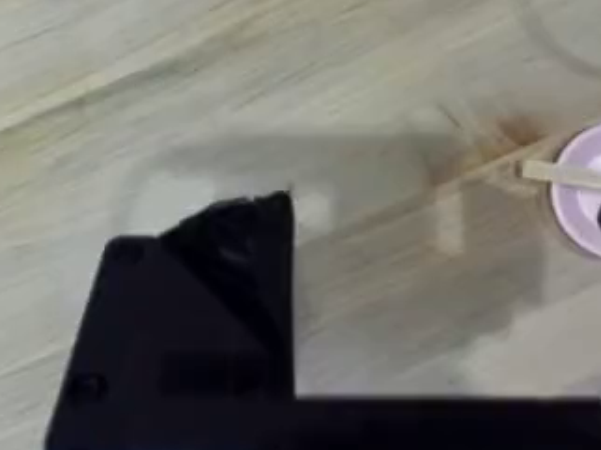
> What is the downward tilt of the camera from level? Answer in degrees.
88°
